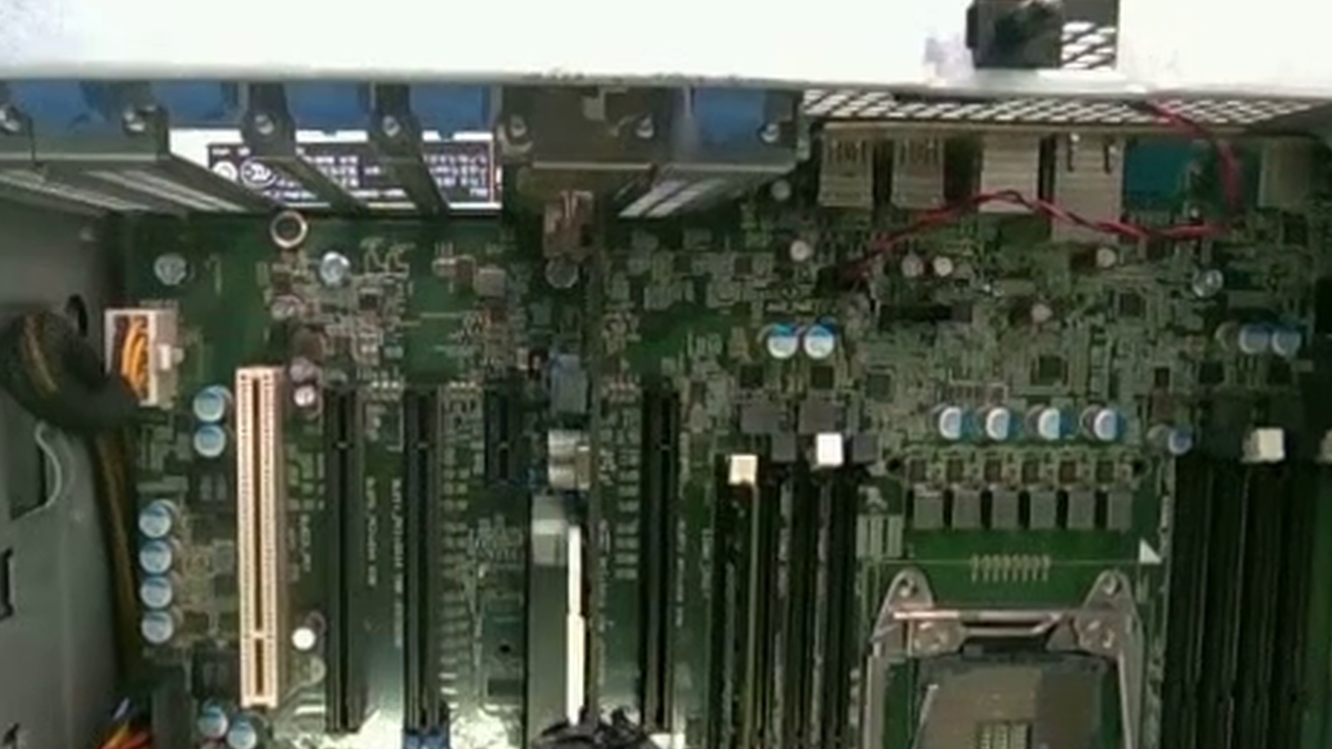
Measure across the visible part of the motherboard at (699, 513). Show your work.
Physical size ≈ 27.5 cm
Edges: (140, 504), (1179, 521)
Apparent size = √((1179 - 140)² + (521 - 504)²) = 1039 px
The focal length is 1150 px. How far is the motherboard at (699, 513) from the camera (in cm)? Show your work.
Depth = focal length × physical size / apparent size = 1150 × 27.5 / 1039 = 30.4 cm
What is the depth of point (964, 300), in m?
0.295
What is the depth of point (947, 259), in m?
0.285
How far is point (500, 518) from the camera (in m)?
0.299
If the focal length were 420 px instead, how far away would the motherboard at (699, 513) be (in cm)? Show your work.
Depth = focal length × physical size / apparent size = 420 × 27.5 / 1039 = 11.1 cm
